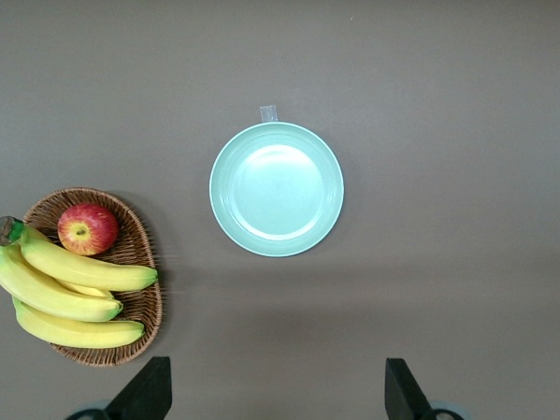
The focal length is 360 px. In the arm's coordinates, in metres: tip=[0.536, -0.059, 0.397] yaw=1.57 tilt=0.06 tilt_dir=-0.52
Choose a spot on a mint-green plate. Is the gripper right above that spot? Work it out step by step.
Mint-green plate: pixel (277, 189)
Where the gripper would land: (303, 233)
Gap right in the picture ~ -0.038 m
Gap up in the picture ~ 0.067 m
Picture right, in the arm's axes = (cos(yaw), sin(yaw)) = (cos(1.57), sin(1.57)) = (0.001, 1.000)
Picture up, in the arm's axes = (-sin(yaw), cos(yaw)) = (-1.000, 0.001)
Move = gap right * picture right + gap up * picture up = -0.038 * (0.001, 1.000) + 0.067 * (-1.000, 0.001) = (-0.067, -0.038) m
Target = tip + move = (0.536, -0.059) + (-0.067, -0.038) = (0.469, -0.097) m
Length of the move = sqrt((-0.067)**2 + (-0.038)**2) = 0.077 m
Lined up (within 0.02 m)? 0.077 >= 0.02, so no
